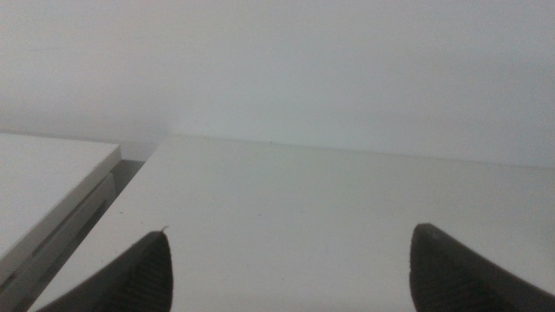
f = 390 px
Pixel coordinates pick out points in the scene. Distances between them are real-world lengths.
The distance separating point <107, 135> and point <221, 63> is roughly 23.9 cm.
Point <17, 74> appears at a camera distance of 63.5 cm.
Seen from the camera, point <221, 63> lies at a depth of 61.1 cm.
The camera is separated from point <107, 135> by 67.6 cm.
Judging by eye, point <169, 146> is 63.8 cm from the camera.
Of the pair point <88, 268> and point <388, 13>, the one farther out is point <388, 13>.
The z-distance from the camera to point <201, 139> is 66.7 cm.
